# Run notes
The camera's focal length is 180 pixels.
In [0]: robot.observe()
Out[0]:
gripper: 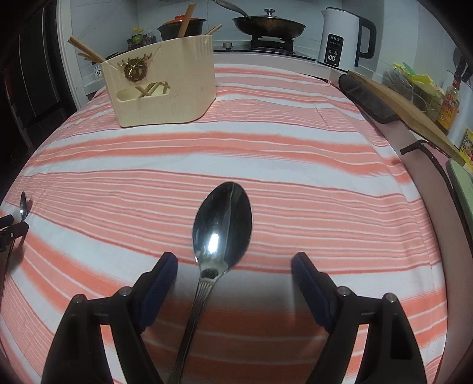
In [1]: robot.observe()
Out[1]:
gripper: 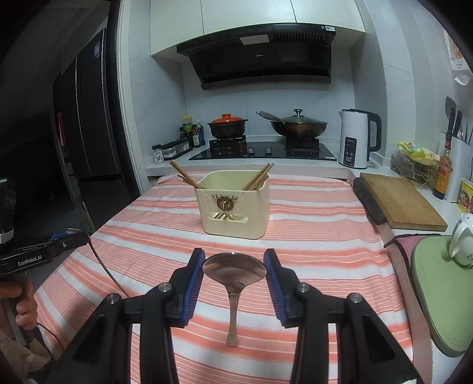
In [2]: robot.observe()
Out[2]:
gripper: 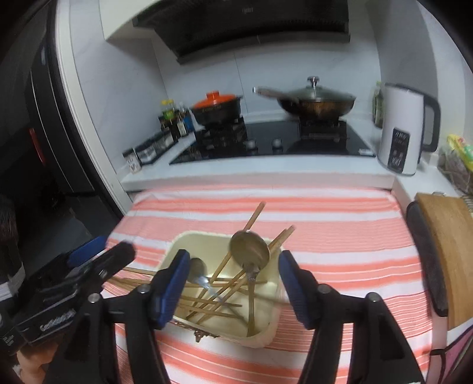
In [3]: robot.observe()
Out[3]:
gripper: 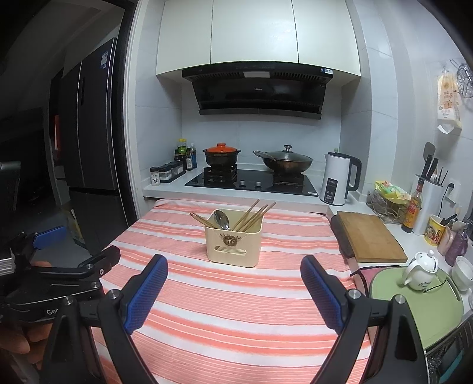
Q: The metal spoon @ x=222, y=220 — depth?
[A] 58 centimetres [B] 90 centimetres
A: [A] 58 centimetres
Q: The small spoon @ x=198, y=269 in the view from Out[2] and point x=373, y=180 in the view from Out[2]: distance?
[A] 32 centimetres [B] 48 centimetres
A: [B] 48 centimetres
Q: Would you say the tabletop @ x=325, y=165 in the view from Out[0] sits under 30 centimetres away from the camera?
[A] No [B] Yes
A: [B] Yes
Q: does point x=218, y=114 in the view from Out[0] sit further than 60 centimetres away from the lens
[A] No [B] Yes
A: [A] No
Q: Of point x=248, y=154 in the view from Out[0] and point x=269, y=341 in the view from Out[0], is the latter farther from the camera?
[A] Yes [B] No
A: [B] No
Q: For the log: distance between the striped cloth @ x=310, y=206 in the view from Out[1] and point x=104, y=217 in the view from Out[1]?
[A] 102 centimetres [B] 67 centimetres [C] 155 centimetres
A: [C] 155 centimetres
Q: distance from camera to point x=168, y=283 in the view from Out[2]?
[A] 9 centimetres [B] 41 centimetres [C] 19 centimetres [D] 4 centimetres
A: [A] 9 centimetres
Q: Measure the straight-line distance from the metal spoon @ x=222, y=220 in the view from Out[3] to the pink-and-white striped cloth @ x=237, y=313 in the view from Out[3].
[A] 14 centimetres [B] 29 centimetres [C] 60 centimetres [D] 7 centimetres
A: [B] 29 centimetres
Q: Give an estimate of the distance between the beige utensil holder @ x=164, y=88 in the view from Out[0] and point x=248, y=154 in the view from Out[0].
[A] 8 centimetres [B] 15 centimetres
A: [B] 15 centimetres
